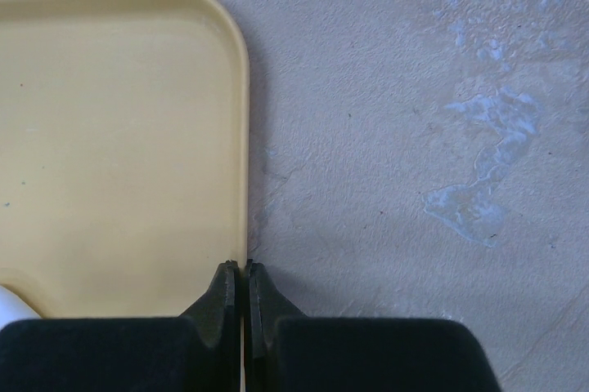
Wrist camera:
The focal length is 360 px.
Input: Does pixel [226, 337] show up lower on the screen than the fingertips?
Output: yes
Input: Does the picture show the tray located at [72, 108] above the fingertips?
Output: yes
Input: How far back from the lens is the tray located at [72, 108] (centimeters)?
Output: 15.8
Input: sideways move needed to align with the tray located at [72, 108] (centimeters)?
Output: left by 7.7
